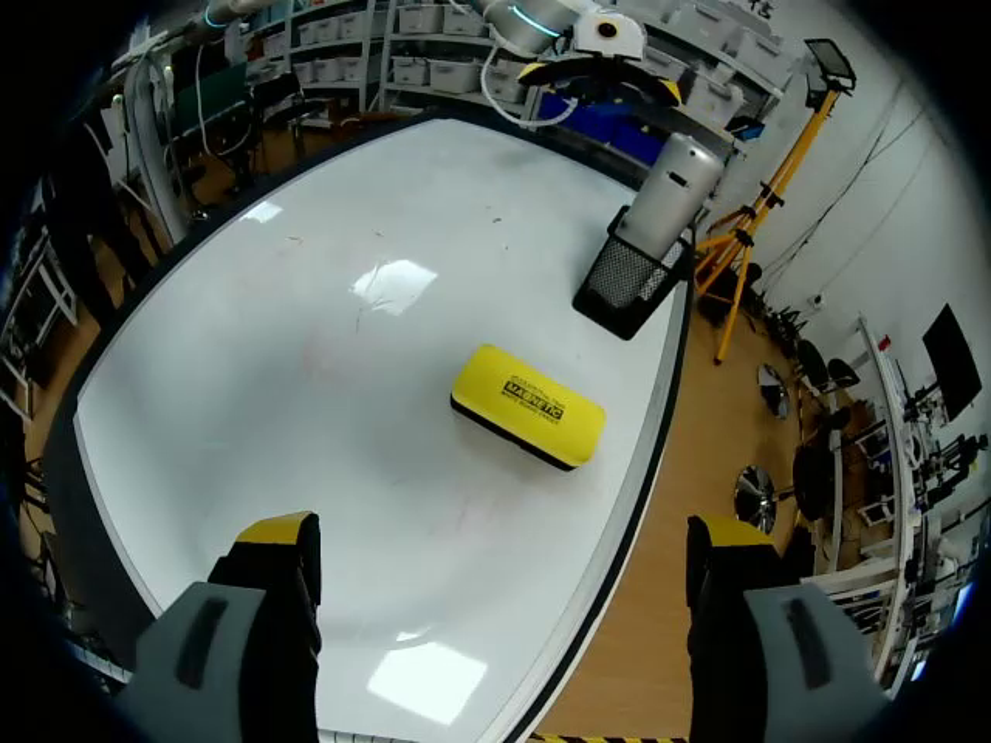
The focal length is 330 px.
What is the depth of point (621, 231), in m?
0.27
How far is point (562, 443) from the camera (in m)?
0.22
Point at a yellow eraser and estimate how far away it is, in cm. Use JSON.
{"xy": [500, 390], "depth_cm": 22.7}
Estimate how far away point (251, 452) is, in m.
0.19
